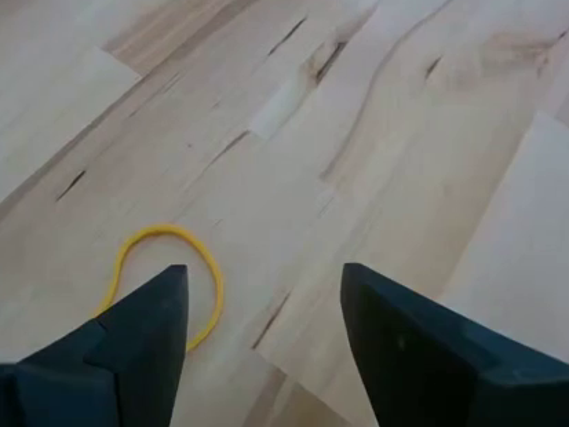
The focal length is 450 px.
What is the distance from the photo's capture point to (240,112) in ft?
0.55

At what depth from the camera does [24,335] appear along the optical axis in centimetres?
12.0

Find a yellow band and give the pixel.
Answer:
(218,285)

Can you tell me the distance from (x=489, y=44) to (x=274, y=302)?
15.5cm

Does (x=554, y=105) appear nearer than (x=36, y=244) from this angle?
No

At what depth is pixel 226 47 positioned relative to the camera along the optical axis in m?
0.18

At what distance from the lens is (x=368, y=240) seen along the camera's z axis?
155mm

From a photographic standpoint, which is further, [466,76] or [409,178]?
[466,76]

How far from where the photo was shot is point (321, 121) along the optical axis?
0.568 feet

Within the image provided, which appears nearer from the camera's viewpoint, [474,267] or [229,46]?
[474,267]

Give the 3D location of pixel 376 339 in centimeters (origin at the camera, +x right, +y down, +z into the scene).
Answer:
(1.8, 2.5, 9.1)

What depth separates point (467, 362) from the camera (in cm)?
6.5

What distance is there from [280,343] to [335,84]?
0.10m

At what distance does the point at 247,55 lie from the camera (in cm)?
18.1

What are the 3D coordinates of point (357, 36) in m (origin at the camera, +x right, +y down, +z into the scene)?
(0.031, -0.077, 0.197)

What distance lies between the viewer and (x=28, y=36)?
0.543ft

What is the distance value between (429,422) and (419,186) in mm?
106

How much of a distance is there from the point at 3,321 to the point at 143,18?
0.428 ft
